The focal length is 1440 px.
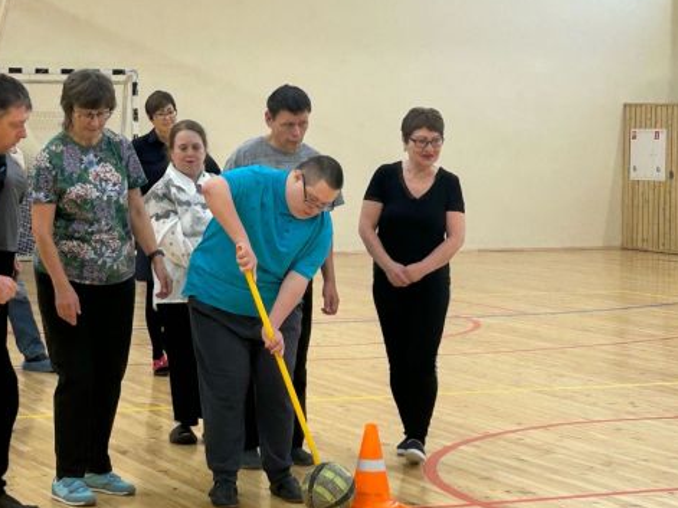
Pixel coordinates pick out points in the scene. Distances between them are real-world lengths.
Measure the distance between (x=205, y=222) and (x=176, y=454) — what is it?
1054mm

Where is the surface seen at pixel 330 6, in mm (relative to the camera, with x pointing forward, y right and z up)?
(18085, -108, 3104)

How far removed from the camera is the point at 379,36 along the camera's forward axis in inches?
727

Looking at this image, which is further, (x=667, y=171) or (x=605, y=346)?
(x=667, y=171)

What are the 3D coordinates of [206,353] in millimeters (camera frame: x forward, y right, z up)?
(5362, -494, -371)

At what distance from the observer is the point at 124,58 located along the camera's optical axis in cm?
1684

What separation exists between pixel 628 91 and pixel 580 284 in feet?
19.9

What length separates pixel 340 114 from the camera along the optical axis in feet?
60.0

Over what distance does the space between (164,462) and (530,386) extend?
285 centimetres

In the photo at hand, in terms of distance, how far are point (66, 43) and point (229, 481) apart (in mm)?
11926

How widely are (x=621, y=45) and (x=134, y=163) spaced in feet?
50.9

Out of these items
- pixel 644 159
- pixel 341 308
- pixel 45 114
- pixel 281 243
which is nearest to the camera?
pixel 281 243

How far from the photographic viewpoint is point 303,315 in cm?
602

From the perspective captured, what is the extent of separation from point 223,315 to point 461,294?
869cm

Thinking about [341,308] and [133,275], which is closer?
[133,275]

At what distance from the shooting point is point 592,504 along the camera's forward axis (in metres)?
5.51

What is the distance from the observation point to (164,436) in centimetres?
680

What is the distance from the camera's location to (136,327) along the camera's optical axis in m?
11.0

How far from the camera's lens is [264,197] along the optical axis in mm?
5262

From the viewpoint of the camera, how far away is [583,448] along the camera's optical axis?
260 inches

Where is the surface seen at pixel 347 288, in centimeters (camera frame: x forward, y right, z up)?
(1417, 9, -34)

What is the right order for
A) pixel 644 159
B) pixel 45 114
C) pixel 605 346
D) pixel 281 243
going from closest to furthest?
pixel 281 243 → pixel 605 346 → pixel 45 114 → pixel 644 159
